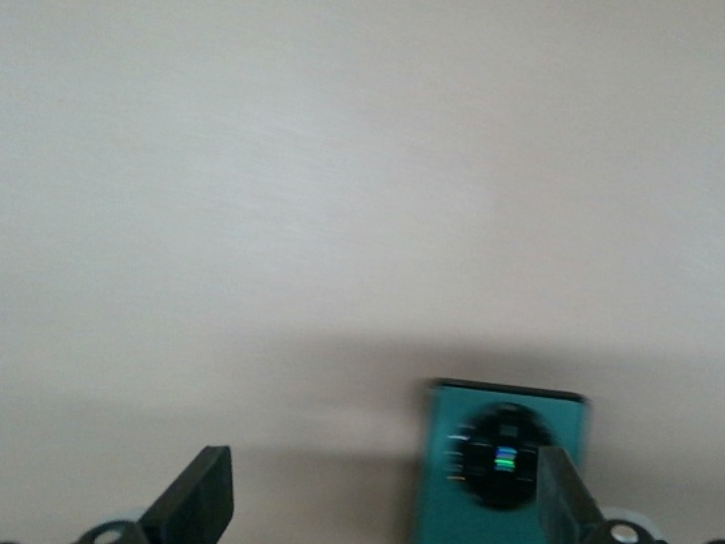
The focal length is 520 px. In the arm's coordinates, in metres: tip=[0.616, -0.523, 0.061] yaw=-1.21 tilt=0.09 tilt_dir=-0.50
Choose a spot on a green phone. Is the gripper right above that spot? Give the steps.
Green phone: at (501, 511)
Going straight down, the gripper lands at: (385, 395)
Offset right in the image ≈ 0.044 m
Offset up in the image ≈ -0.036 m
Image right, in the arm's axes = (cos(yaw), sin(yaw)) = (cos(-1.21), sin(-1.21)) = (0.353, -0.936)
Image up, in the arm's axes = (-sin(yaw), cos(yaw)) = (0.936, 0.353)
Move = offset right × image right + offset up × image up = 0.044 × (0.353, -0.936) + (-0.036) × (0.936, 0.353) = (-0.018, -0.054) m
New position = tip + move = (0.616, -0.523) + (-0.018, -0.054) = (0.598, -0.577) m
Length of the move = √((-0.018)² + (-0.054)²) = 0.057 m
Lined up (within 0.02 m)? 0.057 ≥ 0.02, so no
